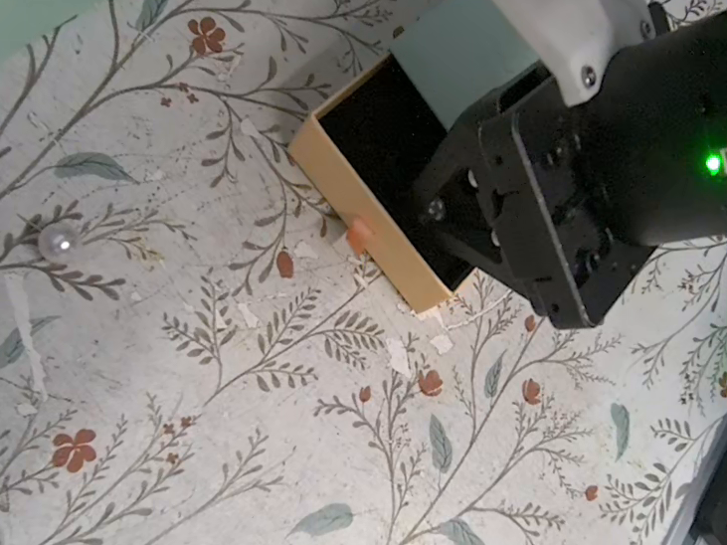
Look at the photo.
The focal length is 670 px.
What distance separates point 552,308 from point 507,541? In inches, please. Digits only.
5.5

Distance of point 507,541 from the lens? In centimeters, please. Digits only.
28.9

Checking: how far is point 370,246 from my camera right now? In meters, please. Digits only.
0.290

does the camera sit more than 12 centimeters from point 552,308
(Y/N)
Y

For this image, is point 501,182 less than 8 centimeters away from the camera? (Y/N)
N

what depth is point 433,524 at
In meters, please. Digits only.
0.276

